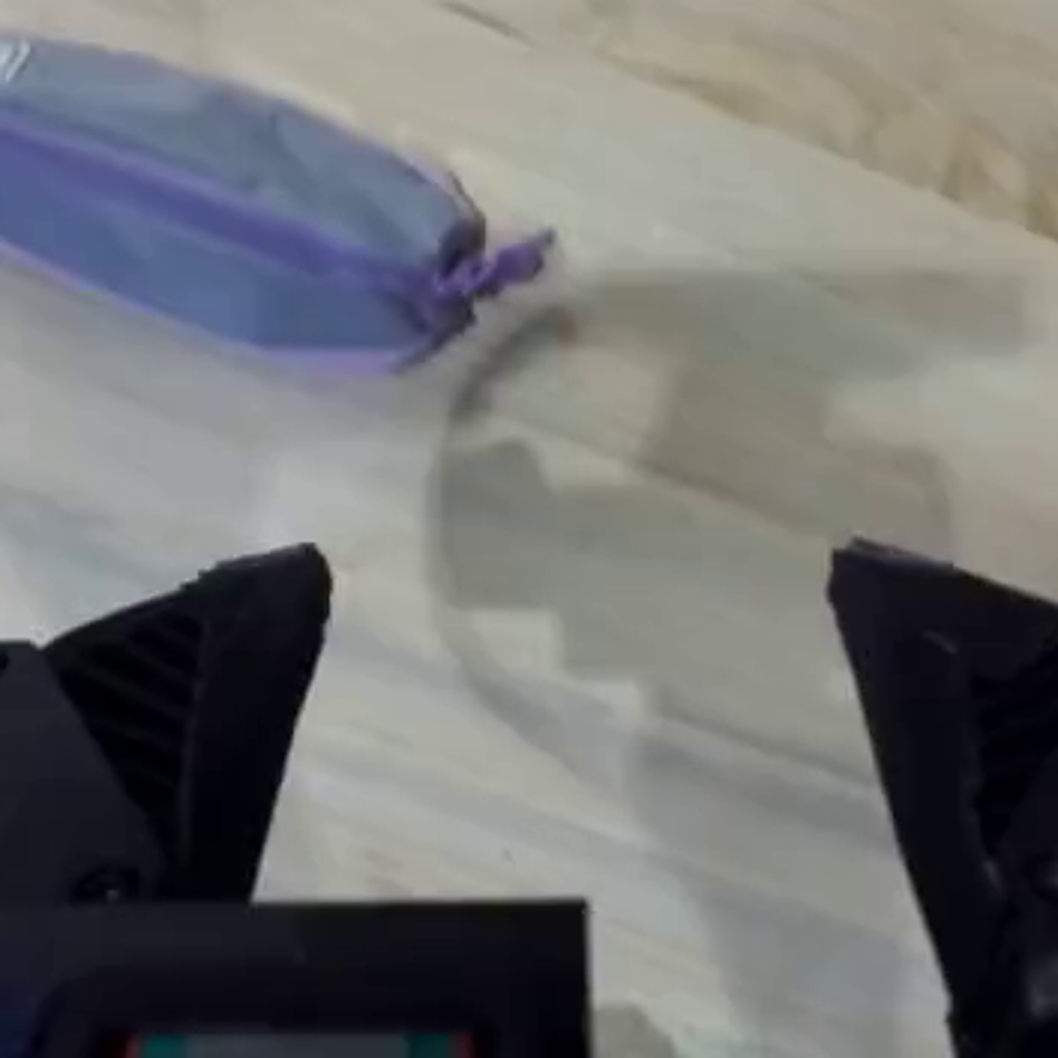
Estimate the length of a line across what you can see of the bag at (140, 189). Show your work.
True span ~ 7.6 cm
Endpoints: (103, 292), (184, 70)
Span in the image = sqrt((184 - 103)**2 + (292 - 70)**2) = 236 px
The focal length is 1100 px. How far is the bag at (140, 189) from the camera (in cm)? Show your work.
Distance from the camera = focal length * true span / span in the image = 1100 * 7.6 / 236 = 35.4 cm
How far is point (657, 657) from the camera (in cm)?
43.5
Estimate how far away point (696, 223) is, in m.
0.410
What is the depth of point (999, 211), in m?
0.409
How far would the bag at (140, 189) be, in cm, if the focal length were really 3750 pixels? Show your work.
Distance from the camera = focal length * true span / span in the image = 3750 * 7.6 / 236 = 120.8 cm
